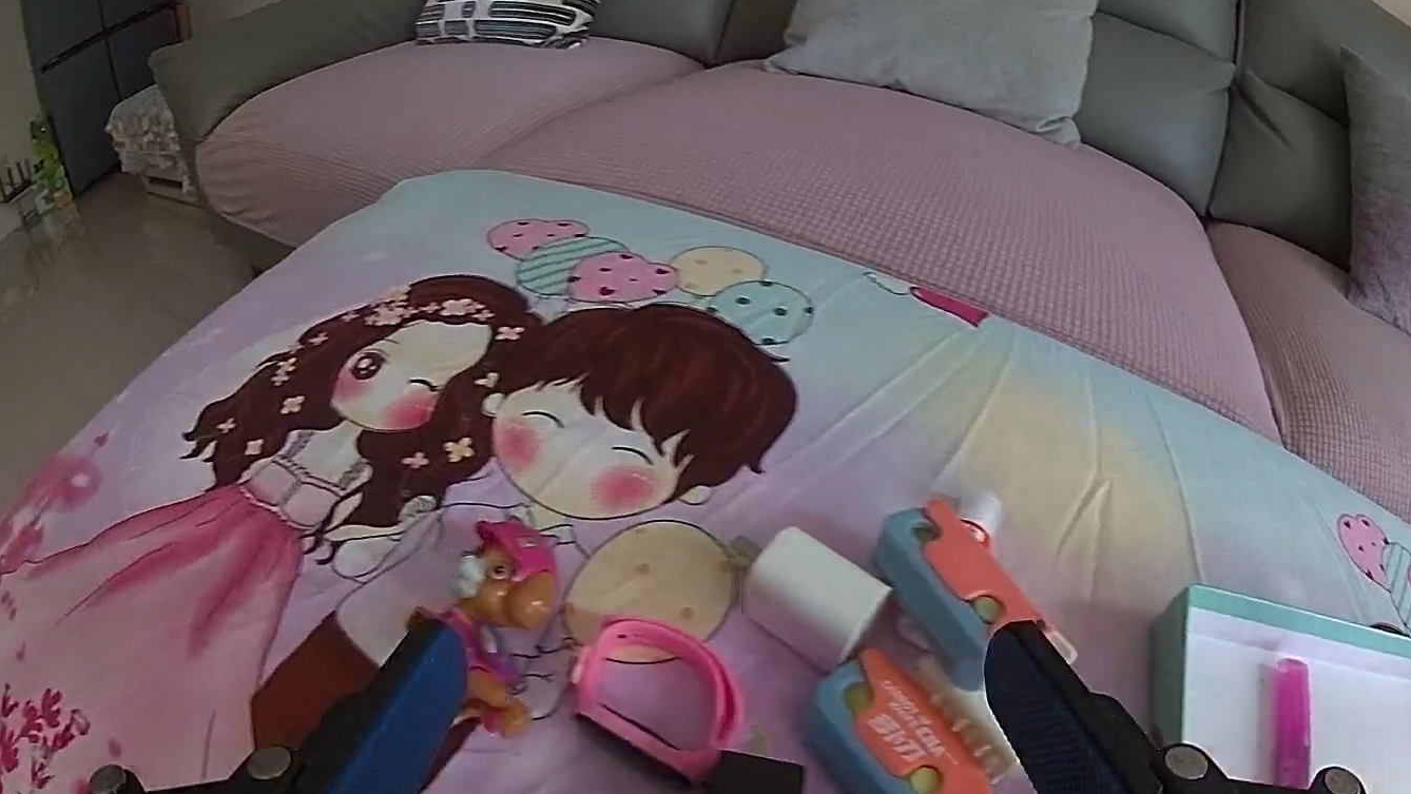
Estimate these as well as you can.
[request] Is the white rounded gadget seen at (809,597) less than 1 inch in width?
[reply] No
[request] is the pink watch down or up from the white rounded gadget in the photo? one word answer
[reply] Down
